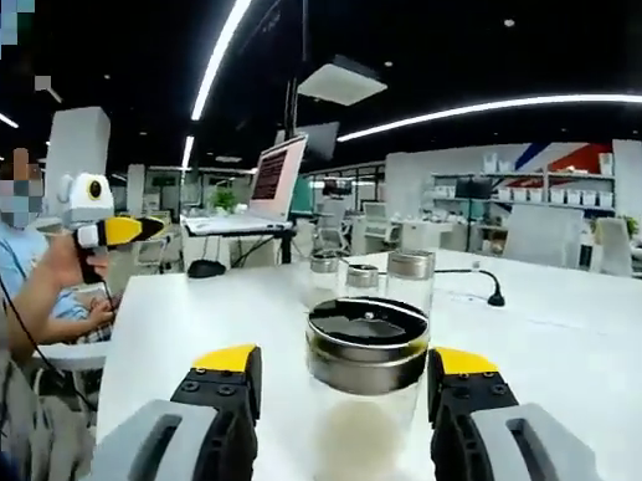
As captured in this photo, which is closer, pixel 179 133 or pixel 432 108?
pixel 432 108

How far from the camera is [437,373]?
81 millimetres

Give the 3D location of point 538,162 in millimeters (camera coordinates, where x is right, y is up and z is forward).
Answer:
(4098, 1475, 3541)

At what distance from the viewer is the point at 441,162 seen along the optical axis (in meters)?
4.875

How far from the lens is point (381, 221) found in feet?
12.676

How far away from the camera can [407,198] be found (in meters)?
5.280

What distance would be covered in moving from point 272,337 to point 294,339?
0.030 m

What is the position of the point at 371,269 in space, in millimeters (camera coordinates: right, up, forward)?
(69, -39, 352)

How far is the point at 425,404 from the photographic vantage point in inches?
7.42

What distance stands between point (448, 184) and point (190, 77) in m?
5.052

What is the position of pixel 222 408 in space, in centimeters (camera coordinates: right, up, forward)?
(-2.9, -4.8, 6.0)

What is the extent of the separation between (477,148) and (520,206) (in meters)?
4.259

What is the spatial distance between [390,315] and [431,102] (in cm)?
446.7

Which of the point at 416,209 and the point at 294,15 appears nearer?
the point at 294,15

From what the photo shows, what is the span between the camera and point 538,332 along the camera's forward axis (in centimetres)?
27.8

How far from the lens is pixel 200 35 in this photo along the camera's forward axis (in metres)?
1.994

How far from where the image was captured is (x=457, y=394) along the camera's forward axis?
0.206ft

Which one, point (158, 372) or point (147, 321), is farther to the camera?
point (147, 321)

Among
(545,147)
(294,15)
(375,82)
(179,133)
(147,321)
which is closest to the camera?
(147,321)

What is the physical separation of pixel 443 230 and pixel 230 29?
3.707 metres

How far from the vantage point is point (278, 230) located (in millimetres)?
650

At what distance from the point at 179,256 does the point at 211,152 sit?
3.305 m

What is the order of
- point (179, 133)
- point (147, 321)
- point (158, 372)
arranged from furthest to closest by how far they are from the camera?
point (179, 133), point (147, 321), point (158, 372)
